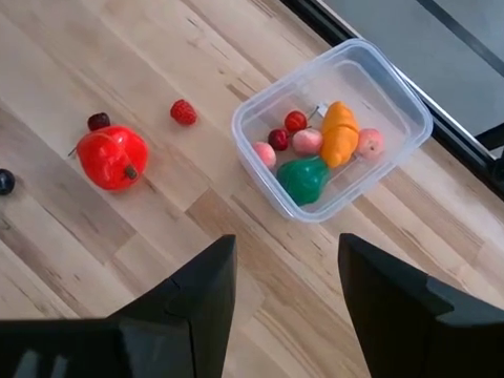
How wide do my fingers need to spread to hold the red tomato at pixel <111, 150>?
About 5.7 cm.
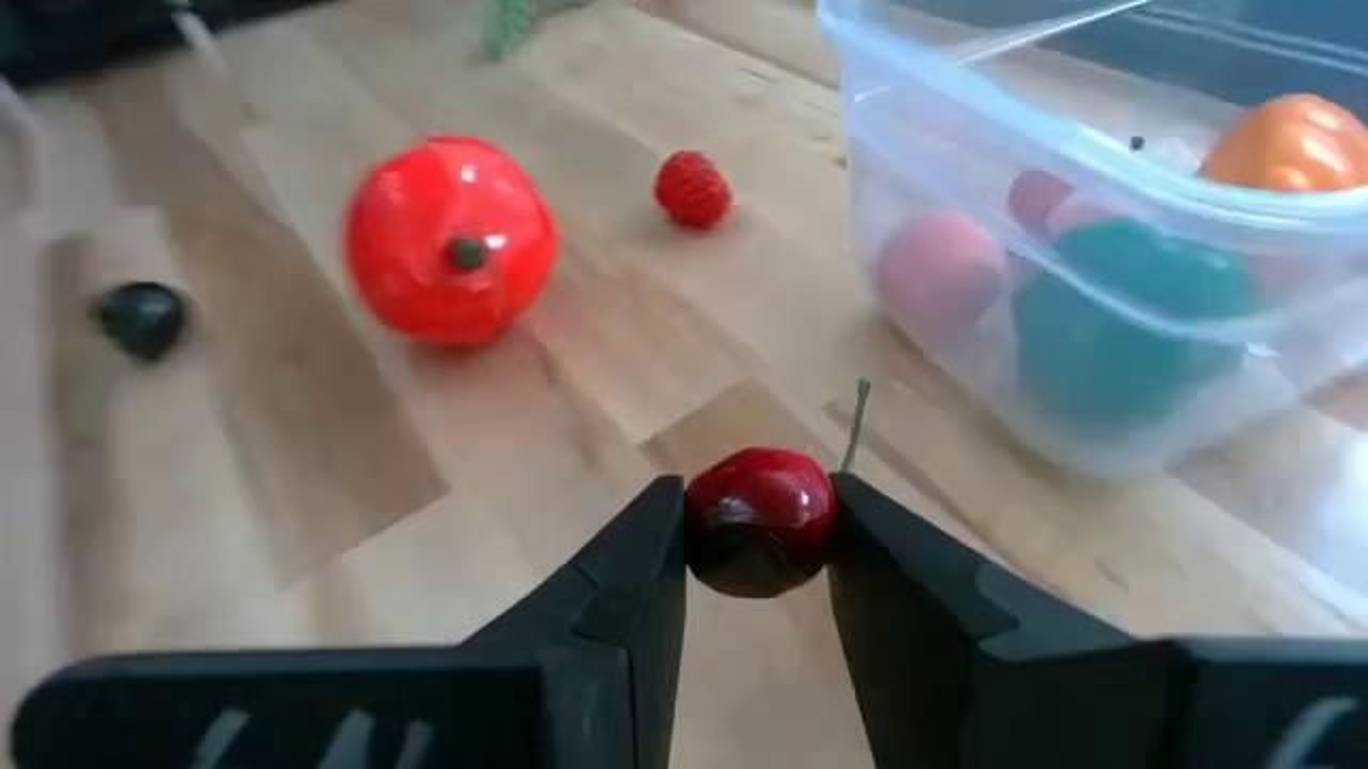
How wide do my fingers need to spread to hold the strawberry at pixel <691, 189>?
About 2.2 cm.
